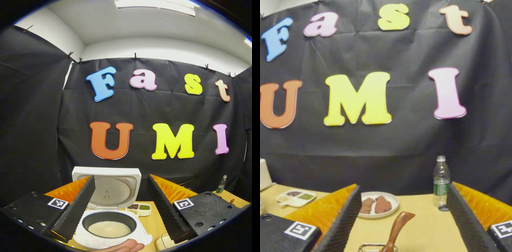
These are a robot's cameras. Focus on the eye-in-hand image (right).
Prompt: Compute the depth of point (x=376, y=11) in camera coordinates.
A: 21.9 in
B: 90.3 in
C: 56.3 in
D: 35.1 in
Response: D

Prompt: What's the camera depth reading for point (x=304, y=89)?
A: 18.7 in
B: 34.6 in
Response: B

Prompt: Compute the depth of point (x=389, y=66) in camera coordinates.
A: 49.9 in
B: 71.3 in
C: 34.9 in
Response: C

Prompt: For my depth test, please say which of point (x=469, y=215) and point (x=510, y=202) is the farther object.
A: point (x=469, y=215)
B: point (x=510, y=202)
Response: B

